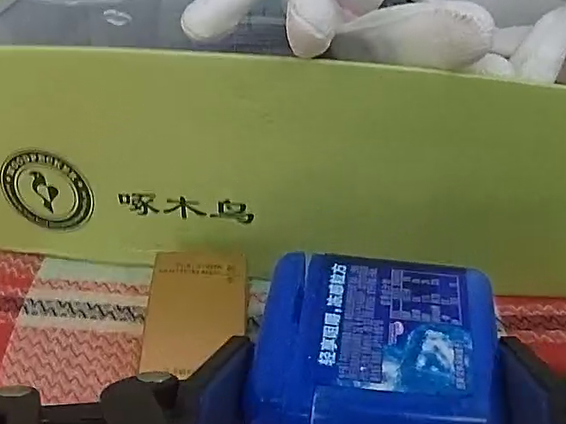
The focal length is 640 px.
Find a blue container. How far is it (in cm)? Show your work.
Position in the image: (372, 390)
Edge pixels: (248, 379), (501, 402)
Span in the image = sqrt((501 - 248)^2 + (402 - 379)^2) = 254 px
Physical span: about 5.5 cm
Distance = focal length * physical span / span in the image = 640 * 5.5 / 254 = 13.9 cm
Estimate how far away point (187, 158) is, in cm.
19.2
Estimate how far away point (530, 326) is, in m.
0.223
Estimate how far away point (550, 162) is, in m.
0.194
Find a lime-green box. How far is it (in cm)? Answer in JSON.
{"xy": [89, 153], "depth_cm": 19.1}
